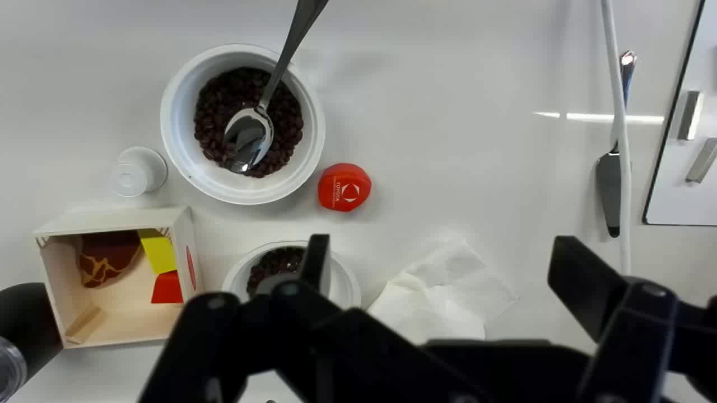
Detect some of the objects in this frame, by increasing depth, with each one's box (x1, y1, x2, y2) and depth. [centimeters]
- white bowl: [160, 44, 325, 205]; 39.7 cm
- metal spoon: [223, 0, 328, 174]; 40.2 cm
- white plastic cup: [110, 146, 167, 198]; 40.6 cm
- yellow block: [137, 229, 176, 275]; 44.1 cm
- red block: [151, 270, 183, 303]; 45.8 cm
- wooden box: [34, 207, 203, 348]; 49.2 cm
- white bowl: [222, 241, 361, 309]; 51.2 cm
- white tissue: [368, 239, 518, 344]; 53.3 cm
- white board: [644, 0, 717, 226]; 54.5 cm

